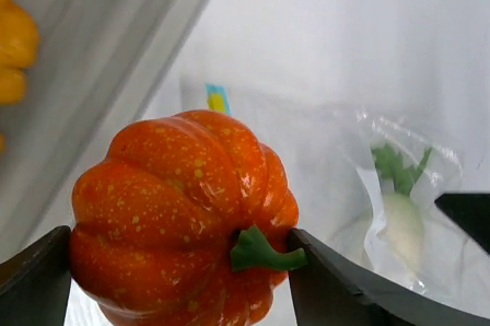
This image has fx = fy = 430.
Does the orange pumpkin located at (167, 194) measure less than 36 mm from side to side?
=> No.
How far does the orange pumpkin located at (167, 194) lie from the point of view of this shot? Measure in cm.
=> The depth is 12.4 cm.
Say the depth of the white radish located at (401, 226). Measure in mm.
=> 422 mm.
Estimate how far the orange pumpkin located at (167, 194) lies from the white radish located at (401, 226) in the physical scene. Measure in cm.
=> They're about 37.2 cm apart.
